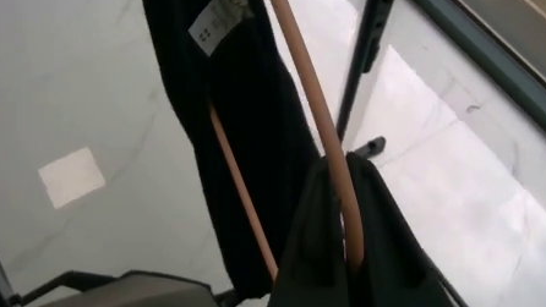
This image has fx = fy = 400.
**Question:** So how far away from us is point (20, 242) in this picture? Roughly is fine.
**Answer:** 1.1m

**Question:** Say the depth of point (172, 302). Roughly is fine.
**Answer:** 0.7m

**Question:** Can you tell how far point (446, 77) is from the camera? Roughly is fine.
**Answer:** 1.4m

